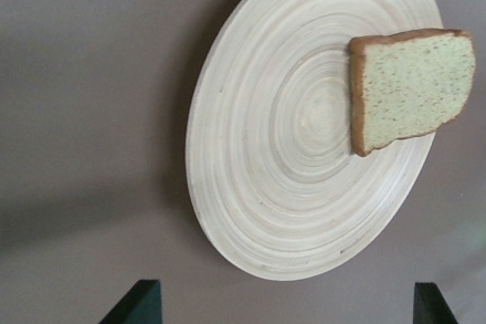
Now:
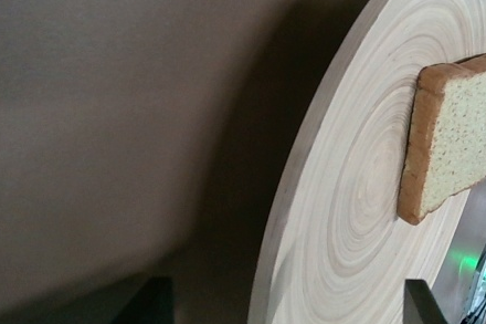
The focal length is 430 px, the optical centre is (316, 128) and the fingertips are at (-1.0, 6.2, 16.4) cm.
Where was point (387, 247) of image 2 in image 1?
[344, 173]
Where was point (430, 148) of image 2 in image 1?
[362, 96]
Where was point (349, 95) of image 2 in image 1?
[261, 46]
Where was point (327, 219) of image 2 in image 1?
[267, 130]
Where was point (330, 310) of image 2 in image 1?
[282, 199]
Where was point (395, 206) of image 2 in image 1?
[349, 143]
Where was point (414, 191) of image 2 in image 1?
[358, 130]
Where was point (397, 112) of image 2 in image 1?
[332, 68]
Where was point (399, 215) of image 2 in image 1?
[353, 150]
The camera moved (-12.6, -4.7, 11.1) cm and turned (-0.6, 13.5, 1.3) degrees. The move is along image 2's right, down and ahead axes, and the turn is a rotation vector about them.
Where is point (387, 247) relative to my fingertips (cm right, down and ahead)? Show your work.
In image 1: (344, 173)
Lens distortion: small
Corrected for the turn = (344, 173) rotated by (0.6, -13.5, -1.3) degrees = (243, 169)
Parallax in x = 243 - 387 = -144 px
Pixels from centre = 243 - 316 = -73 px
Depth = (focal length · move right - pixels from centre · move ahead) / parallax = (430 · (-12.6) - (-73) · 11.1) / (-144) = (-5418 - (-810.3)) / (-144) = -4607.7 / (-144) = 32.0 cm
Right of the camera = (x - centre x) · depth / focal length = (387 - 316) · 32.0 / 430 = 5.3 cm
Down from the camera = (y - centre y) · depth / focal length = (247 - 128) · 32.0 / 430 = 8.9 cm
From the fingertips = (right, down, depth) - fingertips = (5.3, 8.9, 32.0) - (-1.0, 6.2, 16.4) = (6.3, 2.7, 15.6) cm
Between the fingers? no
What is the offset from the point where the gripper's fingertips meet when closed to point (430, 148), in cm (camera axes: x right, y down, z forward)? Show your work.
In image 1: (362, 96)
Lens distortion: small
Corrected for the turn = (362, 96) rotated by (0.6, -13.5, -1.3) degrees = (259, 91)
Parallax in x = 259 - 430 = -171 px
Pixels from centre = 259 - 316 = -57 px
Depth = (focal length · move right - pixels from centre · move ahead) / parallax = (430 · (-12.6) - (-57) · 11.1) / (-171) = (-5418 - (-632.7)) / (-171) = -4785.3 / (-171) = 28.0 cm
Right of the camera = (x - centre x) · depth / focal length = (430 - 316) · 28.0 / 430 = 7.4 cm
Down from the camera = (y - centre y) · depth / focal length = (148 - 128) · 28.0 / 430 = 1.3 cm
From the fingertips = (right, down, depth) - fingertips = (7.4, 1.3, 28.0) - (-1.0, 6.2, 16.4) = (8.4, -4.9, 11.6) cm
Between the fingers? no
